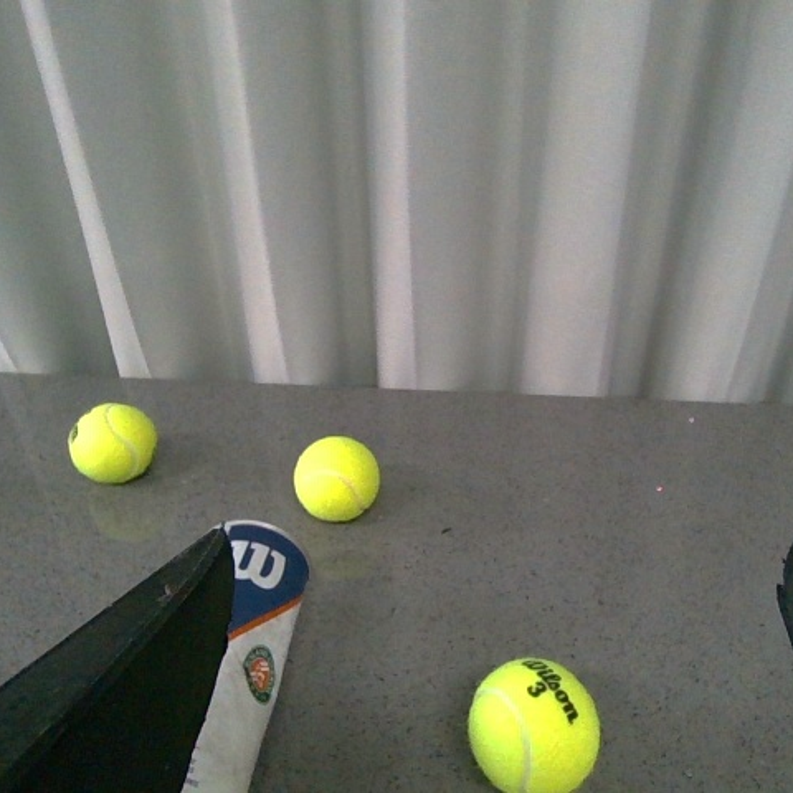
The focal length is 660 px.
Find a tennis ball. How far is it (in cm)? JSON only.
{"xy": [534, 724], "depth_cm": 31.4}
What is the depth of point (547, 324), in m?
0.690
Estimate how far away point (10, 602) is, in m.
0.452
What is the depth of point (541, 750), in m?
0.309
